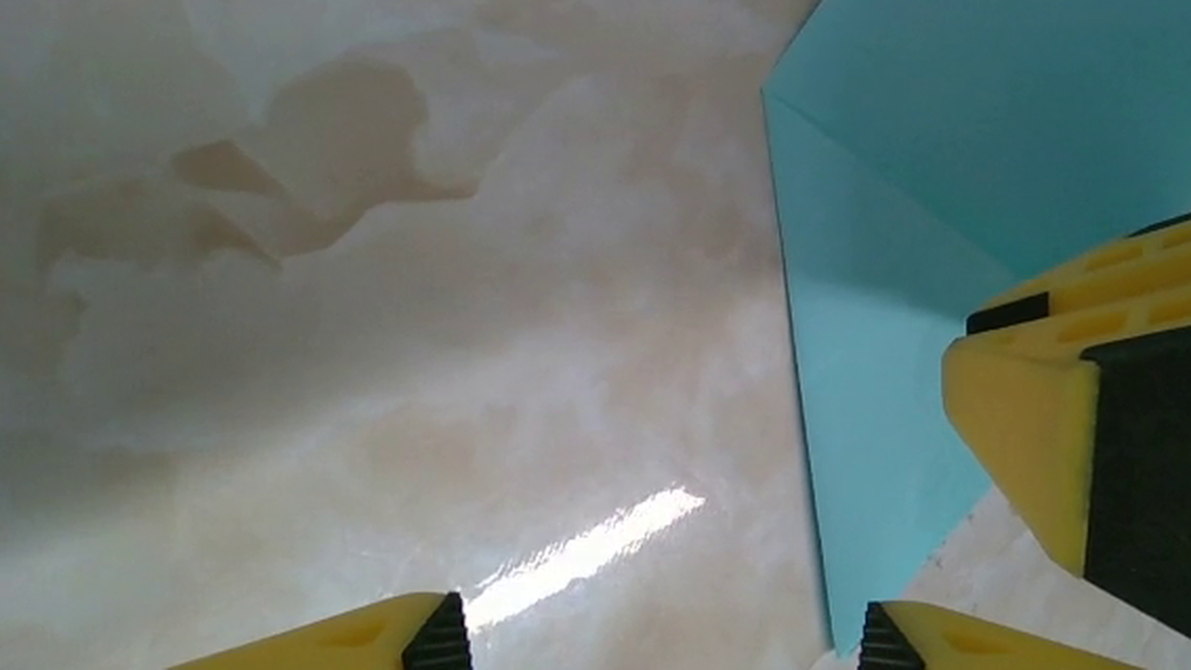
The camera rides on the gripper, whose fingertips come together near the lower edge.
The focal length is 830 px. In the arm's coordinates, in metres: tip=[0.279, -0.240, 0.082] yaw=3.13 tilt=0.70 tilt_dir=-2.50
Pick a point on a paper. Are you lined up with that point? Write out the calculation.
Paper: pixel (1057, 36)
Going straight down, the gripper lands at: (456, 507)
Error right in the picture ≈ 0.133 m
Error up in the picture ≈ 0.101 m
Picture right, in the arm's axes = (cos(yaw), sin(yaw)) = (cos(3.13), sin(3.13)) = (-1.000, 0.012)
Picture up, in the arm's axes = (-sin(yaw), cos(yaw)) = (-0.012, -1.000)
Move = error right × picture right + error up × picture up = 0.133 × (-1.000, 0.012) + 0.101 × (-0.012, -1.000) = (-0.134, -0.099) m
Target = tip + move = (0.279, -0.240) + (-0.134, -0.099) = (0.145, -0.339) m
Distance to move = √((-0.134)² + (-0.099)²) = 0.167 m
Lined up (within 0.02 m)? 0.167 ≥ 0.02, so no
